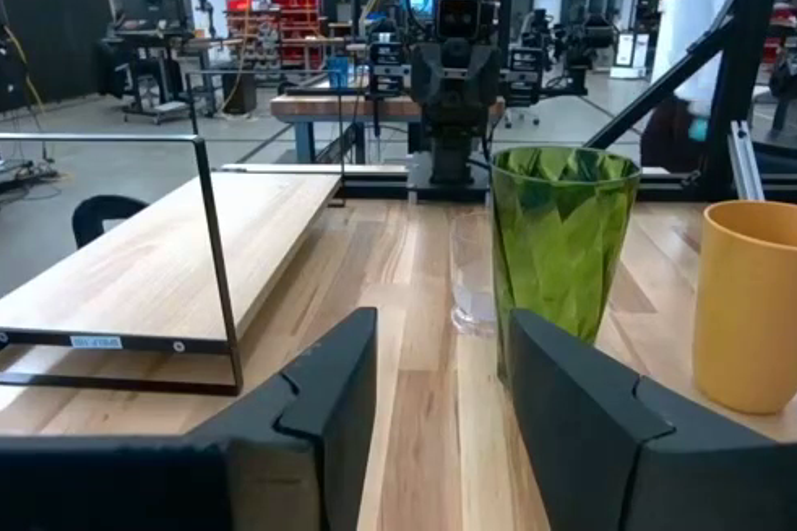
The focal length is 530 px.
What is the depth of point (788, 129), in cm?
269.6
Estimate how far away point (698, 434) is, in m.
0.06
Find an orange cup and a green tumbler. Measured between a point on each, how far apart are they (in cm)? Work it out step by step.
Orange cup: pixel (786, 252), depth ≈ 28.3 cm
Green tumbler: pixel (564, 187), depth ≈ 28.3 cm
Gap in the image plane ≈ 12.7 cm
Depth gap = 28.3 − 28.3 = 0.0 cm
Straight-line distance = √(gap in the image plane² + depth gap²) = √(12.7² + 0.0²) = 12.7 cm
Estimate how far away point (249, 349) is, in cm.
41.7
